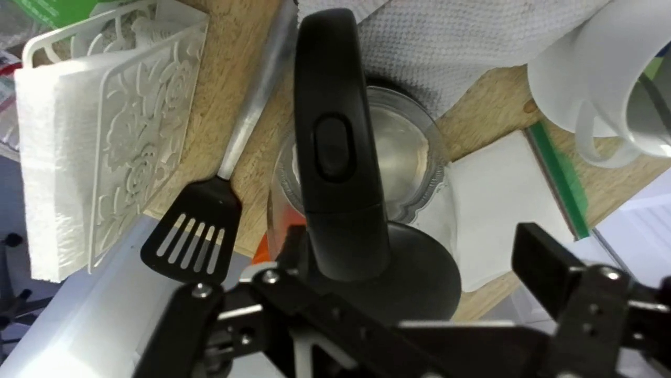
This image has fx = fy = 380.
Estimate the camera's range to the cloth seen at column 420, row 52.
28.6 centimetres

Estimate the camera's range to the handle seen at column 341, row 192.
17.5 centimetres

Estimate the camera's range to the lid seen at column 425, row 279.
20.6 centimetres

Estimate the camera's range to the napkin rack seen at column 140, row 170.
27.7 centimetres

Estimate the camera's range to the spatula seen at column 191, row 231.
40.4 centimetres

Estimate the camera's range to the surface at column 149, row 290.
65.7 centimetres

